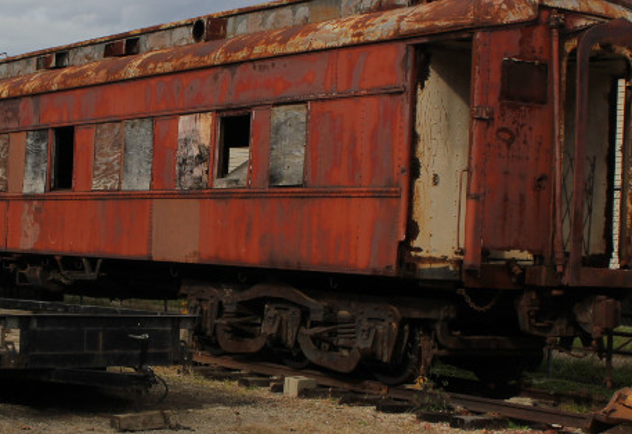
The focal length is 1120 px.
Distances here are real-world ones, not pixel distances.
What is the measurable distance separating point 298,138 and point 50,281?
555 centimetres

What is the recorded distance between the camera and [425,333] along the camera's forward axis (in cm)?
1105

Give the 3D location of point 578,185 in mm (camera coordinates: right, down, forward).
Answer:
(2317, -275, 10318)

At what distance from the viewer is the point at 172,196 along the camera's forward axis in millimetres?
12891

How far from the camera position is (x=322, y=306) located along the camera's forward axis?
1161 cm

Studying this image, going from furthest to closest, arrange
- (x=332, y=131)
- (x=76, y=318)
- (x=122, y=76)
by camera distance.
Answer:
(x=122, y=76), (x=332, y=131), (x=76, y=318)

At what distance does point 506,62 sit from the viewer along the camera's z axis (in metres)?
10.0

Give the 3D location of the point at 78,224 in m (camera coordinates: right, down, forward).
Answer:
(-3.10, 0.10, 14.42)

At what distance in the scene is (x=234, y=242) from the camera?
39.6ft

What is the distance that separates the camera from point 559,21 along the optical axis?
10.2 metres

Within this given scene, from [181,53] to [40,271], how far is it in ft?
14.0

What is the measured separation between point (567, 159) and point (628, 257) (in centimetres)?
105

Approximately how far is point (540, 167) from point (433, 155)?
0.94 metres

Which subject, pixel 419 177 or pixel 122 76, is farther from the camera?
pixel 122 76

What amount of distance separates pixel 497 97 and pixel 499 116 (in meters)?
0.17

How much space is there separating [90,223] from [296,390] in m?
4.42

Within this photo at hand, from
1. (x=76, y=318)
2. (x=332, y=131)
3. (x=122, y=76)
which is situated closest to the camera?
(x=76, y=318)

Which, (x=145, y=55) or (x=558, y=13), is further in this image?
(x=145, y=55)

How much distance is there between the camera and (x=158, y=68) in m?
13.3

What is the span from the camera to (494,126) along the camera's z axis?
10.0 m

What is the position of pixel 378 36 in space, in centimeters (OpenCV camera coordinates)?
(57, -169, 1067)

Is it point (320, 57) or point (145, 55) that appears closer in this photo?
point (320, 57)

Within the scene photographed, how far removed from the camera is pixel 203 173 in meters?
12.5
